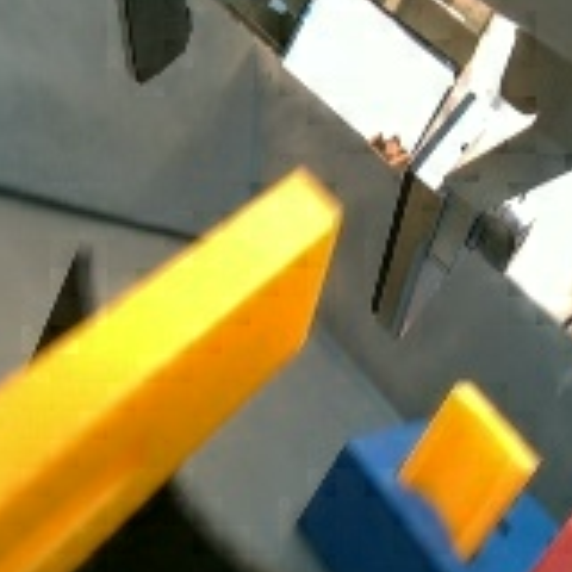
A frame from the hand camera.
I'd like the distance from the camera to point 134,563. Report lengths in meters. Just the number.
0.180
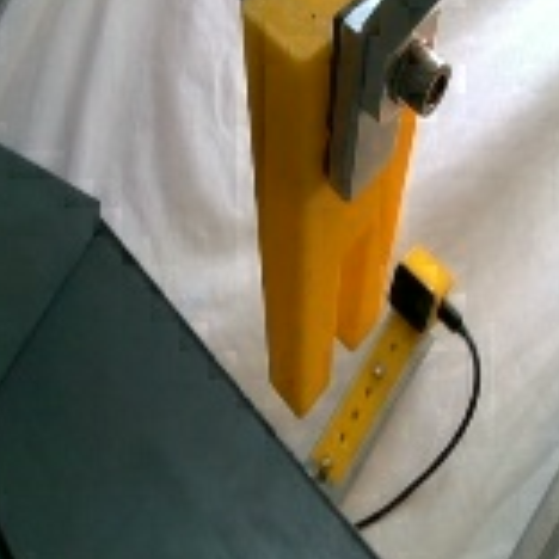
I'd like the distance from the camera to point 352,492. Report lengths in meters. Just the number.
0.558
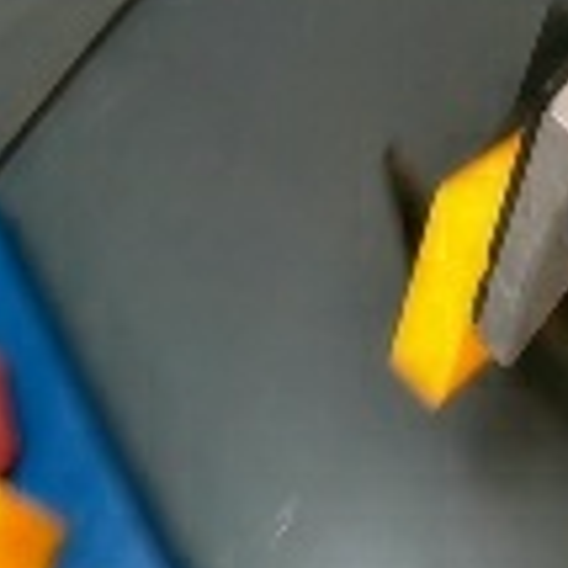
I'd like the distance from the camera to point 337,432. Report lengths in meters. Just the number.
0.367
